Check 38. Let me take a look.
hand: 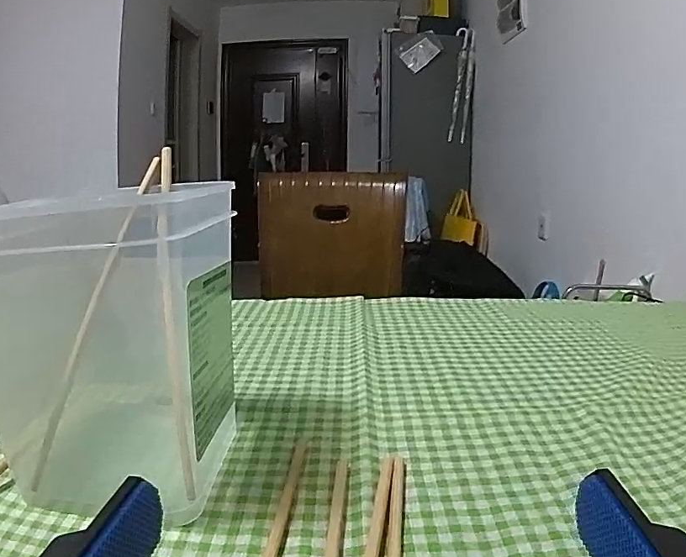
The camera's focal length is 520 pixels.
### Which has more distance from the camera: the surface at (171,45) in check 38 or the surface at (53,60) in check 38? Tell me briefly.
I'd go with the surface at (171,45) in check 38.

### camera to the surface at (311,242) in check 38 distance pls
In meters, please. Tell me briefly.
Maybe 1.36 metres.

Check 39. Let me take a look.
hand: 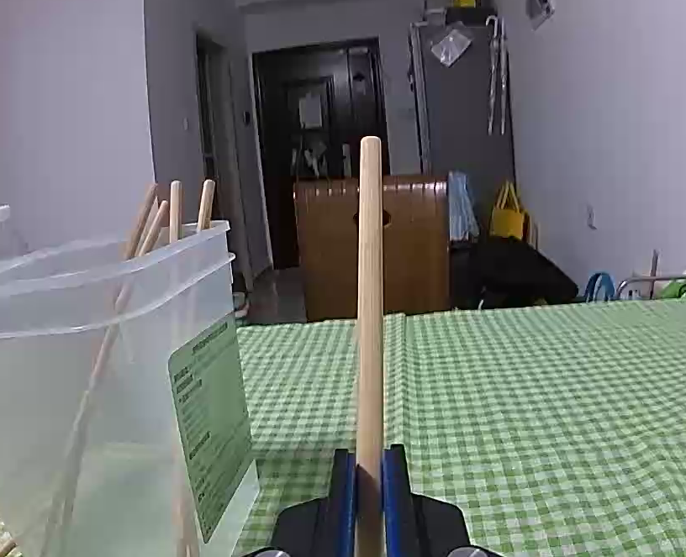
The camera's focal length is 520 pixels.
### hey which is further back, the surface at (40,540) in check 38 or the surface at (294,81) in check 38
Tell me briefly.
That's the surface at (294,81) in check 38.

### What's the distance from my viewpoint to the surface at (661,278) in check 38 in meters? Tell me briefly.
Roughly 1.11 metres from the viewpoint.

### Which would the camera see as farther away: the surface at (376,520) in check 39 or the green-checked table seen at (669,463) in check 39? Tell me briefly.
Farther: the green-checked table seen at (669,463) in check 39

